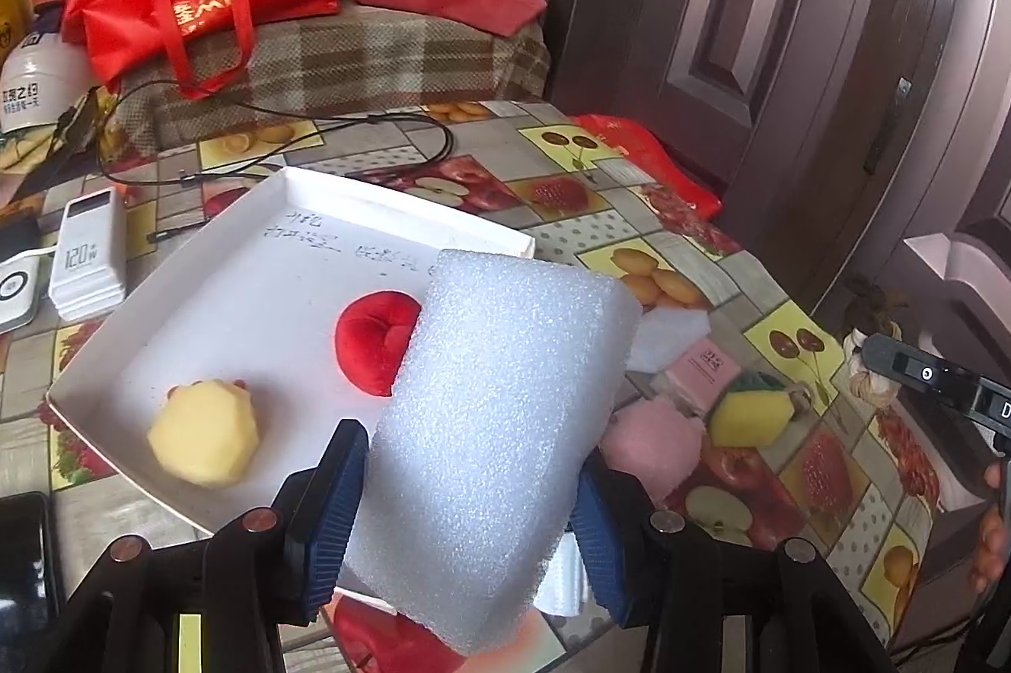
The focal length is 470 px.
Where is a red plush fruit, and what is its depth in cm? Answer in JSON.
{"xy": [371, 338], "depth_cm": 27.3}
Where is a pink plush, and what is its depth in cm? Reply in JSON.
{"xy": [653, 441], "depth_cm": 26.2}
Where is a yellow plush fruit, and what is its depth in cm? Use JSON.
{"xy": [204, 433], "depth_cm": 22.9}
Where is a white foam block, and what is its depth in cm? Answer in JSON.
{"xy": [505, 433], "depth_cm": 9.4}
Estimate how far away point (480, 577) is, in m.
0.09
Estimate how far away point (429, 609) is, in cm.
9.6
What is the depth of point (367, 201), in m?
0.41
